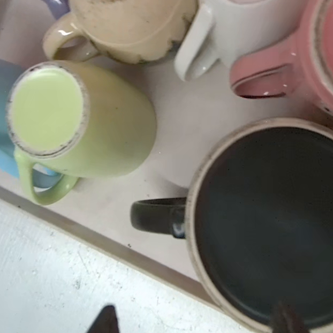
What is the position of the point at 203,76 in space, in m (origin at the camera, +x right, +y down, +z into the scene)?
(0.032, -0.074, 0.305)

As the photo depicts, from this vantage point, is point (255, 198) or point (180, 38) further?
point (180, 38)

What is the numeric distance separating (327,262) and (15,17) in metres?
0.343

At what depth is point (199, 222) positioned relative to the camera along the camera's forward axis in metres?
0.194

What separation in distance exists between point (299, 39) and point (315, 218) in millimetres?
87

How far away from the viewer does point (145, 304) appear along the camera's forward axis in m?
0.319

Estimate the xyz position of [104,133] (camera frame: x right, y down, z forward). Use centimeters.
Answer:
(-4.0, -2.1, 23.4)

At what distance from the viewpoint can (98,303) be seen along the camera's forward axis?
33.0 centimetres

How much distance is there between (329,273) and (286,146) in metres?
0.060

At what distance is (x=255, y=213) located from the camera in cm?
18.6

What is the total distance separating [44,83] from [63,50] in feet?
0.271

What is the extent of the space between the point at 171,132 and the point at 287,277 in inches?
6.38

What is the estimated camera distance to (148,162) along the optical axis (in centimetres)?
31.6

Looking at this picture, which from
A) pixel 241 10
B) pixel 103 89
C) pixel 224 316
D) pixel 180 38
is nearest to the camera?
pixel 241 10

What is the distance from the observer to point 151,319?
12.49 inches

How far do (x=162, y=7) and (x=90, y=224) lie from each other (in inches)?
7.31

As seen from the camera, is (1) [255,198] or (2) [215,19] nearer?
(1) [255,198]

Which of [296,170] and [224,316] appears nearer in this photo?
[296,170]

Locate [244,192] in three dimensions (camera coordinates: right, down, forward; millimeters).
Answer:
(41, 12, 188)

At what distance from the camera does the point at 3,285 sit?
35.5 cm

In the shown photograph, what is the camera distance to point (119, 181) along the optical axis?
0.323 m

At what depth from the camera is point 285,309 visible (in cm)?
9.2

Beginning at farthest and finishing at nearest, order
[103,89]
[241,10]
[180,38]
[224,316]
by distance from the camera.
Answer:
[224,316], [180,38], [103,89], [241,10]
